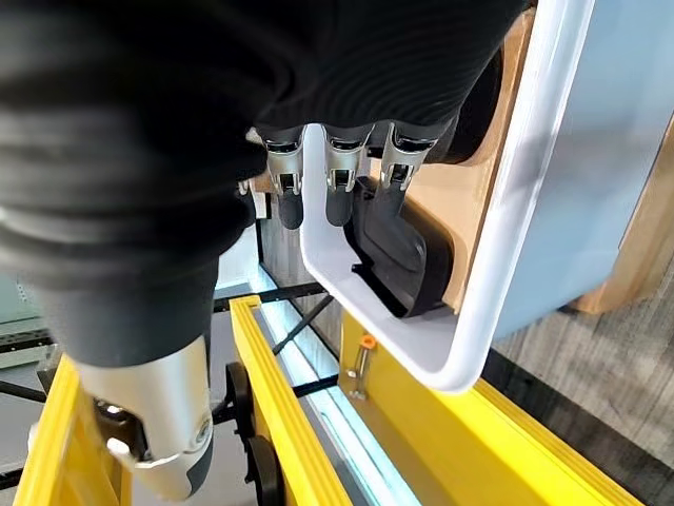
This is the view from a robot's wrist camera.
what depth is pixel <141, 372> at
Answer in centimetres.
Close to 6.3 cm.
How far is pixel <608, 234> from me, looking through this camera, in centimetres?
Pixel <608, 234> sits about 34.6 cm away.
Please determine how far apart pixel <141, 372> and pixel <190, 382> are. Answer in centimetres.
Around 1.1 cm, point to point.
need distance pixel <299, 150> to pixel <91, 190>
Answer in centimetres.
approx 10.3 cm
From the camera's point of view, is pixel <299, 150> or pixel <608, 393> farther away?
Pixel <608, 393> is further away.
Along the viewing direction, how far away is pixel <190, 382>, in centimetres?
About 7.0 cm.
